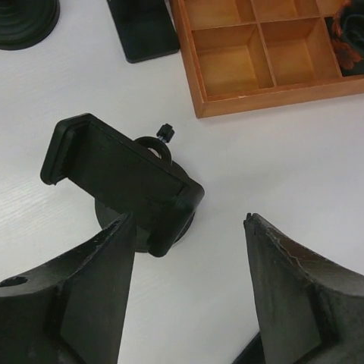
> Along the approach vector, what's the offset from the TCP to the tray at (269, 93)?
Along where the gripper points, the separation between its tips and the tray at (269, 93) is 232 millimetres.
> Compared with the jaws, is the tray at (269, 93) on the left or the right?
For alignment with the tray at (269, 93), the direction of travel is right.
